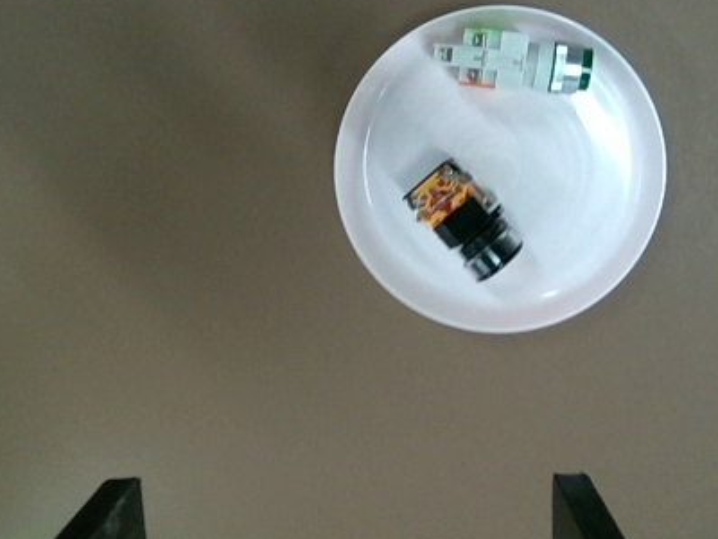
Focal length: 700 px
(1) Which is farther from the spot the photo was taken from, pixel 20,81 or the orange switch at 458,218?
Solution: pixel 20,81
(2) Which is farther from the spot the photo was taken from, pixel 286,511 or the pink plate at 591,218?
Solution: pixel 286,511
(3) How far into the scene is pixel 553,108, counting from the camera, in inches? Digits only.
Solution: 14.9
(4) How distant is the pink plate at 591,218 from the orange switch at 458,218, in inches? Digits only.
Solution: 3.0
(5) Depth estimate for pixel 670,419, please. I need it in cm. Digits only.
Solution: 41.6
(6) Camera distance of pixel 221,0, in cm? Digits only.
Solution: 40.8
